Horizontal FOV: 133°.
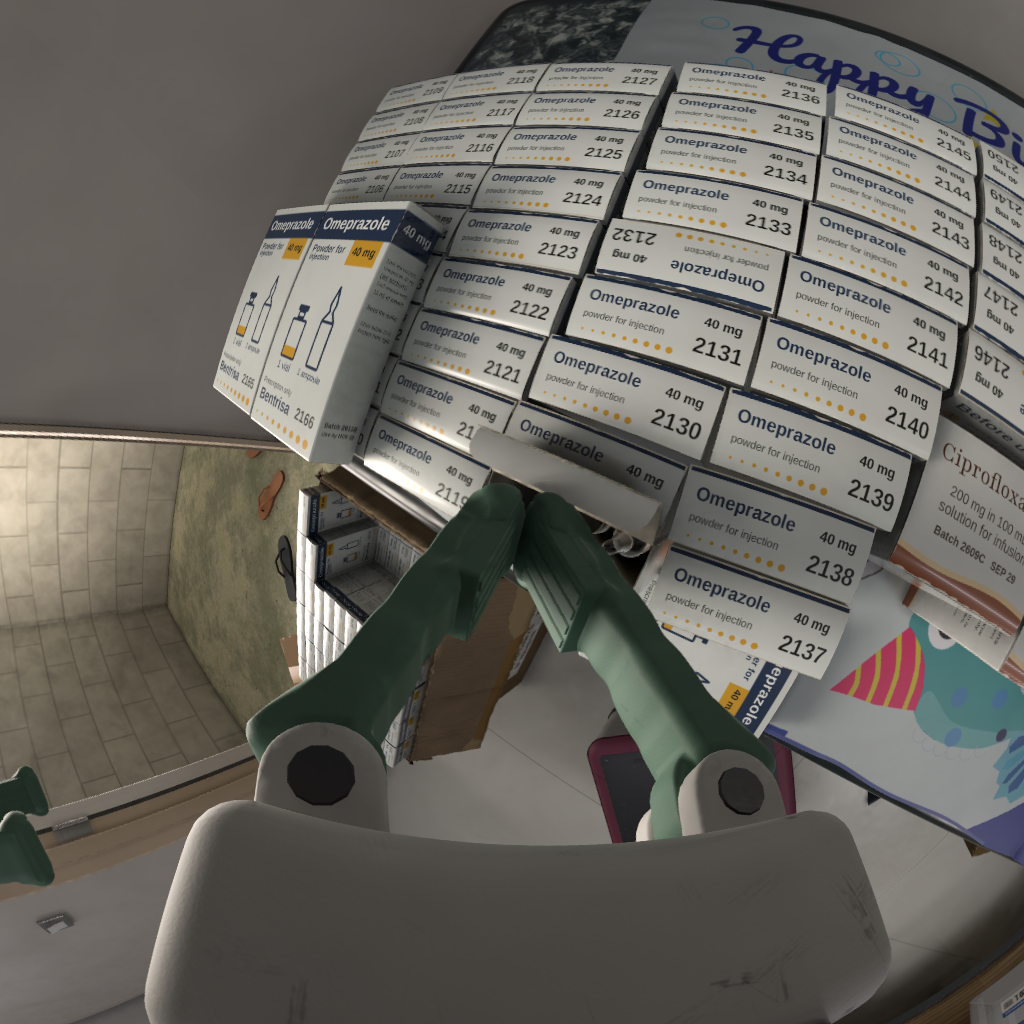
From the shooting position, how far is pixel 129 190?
0.695 feet

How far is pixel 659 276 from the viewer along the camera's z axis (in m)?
0.129

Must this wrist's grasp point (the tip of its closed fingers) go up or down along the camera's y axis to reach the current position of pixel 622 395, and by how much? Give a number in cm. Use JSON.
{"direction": "up", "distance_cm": 4.2}

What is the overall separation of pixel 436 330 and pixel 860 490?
0.546 feet

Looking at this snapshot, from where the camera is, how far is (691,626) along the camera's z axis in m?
0.128

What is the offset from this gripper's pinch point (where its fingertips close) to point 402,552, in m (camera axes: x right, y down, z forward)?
(-0.168, 0.057, 0.517)

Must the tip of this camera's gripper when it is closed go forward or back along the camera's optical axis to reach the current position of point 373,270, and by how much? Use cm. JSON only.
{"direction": "forward", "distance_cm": 1.9}

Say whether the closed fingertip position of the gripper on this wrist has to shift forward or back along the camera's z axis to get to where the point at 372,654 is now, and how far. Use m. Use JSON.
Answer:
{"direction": "back", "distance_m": 0.065}

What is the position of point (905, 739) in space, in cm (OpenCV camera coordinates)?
(24.3, 14.1, 16.8)

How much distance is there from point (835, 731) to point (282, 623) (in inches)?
71.81

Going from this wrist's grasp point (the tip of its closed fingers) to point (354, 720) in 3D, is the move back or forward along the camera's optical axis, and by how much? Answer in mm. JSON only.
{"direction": "back", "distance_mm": 76}

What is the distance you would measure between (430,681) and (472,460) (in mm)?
478

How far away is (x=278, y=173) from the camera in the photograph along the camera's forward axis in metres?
0.325

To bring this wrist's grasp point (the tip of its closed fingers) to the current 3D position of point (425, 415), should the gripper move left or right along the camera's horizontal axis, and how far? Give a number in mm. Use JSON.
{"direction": "left", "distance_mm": 37}

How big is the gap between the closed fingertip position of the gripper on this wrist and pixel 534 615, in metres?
0.774

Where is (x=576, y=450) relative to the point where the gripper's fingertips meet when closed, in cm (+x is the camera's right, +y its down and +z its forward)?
(2.0, -2.5, 0.9)

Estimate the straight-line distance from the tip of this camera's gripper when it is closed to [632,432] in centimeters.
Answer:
4.8

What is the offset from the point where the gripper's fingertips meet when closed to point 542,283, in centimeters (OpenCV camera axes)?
(0.9, -8.9, 1.3)

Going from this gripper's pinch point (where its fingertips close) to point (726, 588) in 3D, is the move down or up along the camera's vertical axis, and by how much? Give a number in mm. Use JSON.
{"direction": "down", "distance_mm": 19}

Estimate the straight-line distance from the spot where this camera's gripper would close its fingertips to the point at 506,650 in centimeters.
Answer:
50.0
